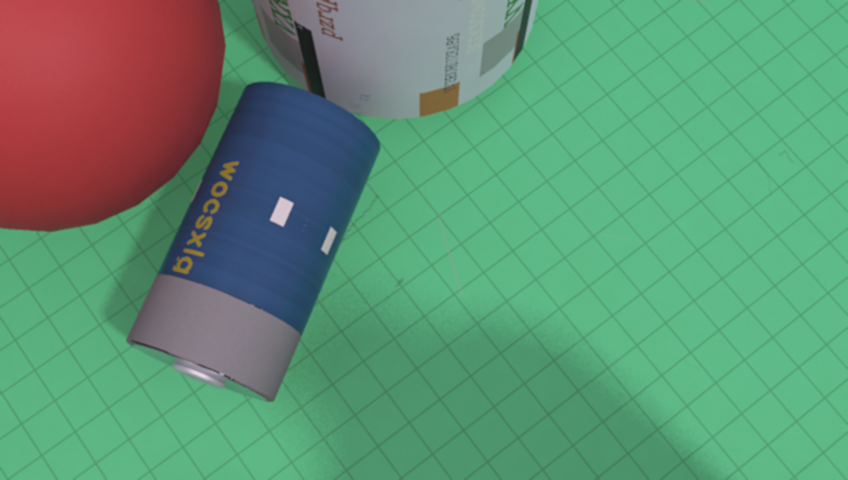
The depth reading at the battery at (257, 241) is 21 cm.
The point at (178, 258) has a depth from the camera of 21 cm.
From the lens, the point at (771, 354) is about 24 cm away.
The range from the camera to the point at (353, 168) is 22 cm.
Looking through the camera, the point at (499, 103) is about 25 cm away.
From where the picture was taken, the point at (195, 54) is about 20 cm away.
